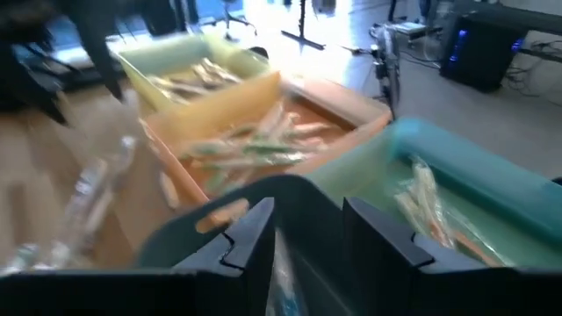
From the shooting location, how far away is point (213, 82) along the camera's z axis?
511mm

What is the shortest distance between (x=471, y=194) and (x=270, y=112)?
0.945 ft

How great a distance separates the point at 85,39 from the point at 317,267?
0.822ft

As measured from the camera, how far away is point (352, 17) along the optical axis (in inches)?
156.52

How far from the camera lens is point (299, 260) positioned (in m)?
0.268

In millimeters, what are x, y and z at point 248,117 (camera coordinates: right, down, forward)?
(-59, -61, 433)

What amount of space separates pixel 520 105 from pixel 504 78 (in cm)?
39.3

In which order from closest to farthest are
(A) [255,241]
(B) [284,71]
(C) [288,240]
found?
(A) [255,241], (C) [288,240], (B) [284,71]

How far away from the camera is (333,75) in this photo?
8.323 feet

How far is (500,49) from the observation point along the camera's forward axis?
2232mm

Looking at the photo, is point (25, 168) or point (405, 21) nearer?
point (25, 168)

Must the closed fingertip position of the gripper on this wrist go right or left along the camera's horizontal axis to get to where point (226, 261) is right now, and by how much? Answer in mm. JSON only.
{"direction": "left", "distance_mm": 23}

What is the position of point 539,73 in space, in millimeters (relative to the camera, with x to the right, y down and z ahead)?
(2119, -705, 2362)

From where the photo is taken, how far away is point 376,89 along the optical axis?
2.329 m

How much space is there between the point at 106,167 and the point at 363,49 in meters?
3.083

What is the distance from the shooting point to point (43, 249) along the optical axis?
0.276 metres

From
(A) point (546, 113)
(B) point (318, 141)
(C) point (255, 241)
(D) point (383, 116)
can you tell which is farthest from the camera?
(A) point (546, 113)

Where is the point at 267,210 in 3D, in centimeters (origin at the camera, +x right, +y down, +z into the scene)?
(-0.6, 1.7, 9.0)

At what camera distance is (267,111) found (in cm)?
44.9

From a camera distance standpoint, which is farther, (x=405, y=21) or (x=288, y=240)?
(x=405, y=21)

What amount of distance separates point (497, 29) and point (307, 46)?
1720 millimetres

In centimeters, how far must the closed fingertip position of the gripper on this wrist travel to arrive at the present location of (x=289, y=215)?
16.1

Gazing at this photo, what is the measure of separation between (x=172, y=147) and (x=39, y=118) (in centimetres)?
27.8

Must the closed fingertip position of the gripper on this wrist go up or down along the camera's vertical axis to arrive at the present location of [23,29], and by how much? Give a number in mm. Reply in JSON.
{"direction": "up", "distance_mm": 104}

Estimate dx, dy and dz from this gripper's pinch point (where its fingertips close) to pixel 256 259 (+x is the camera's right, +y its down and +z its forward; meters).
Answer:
(-0.018, 0.006, -0.040)

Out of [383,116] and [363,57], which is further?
[363,57]

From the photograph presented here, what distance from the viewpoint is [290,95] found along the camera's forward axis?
0.472m
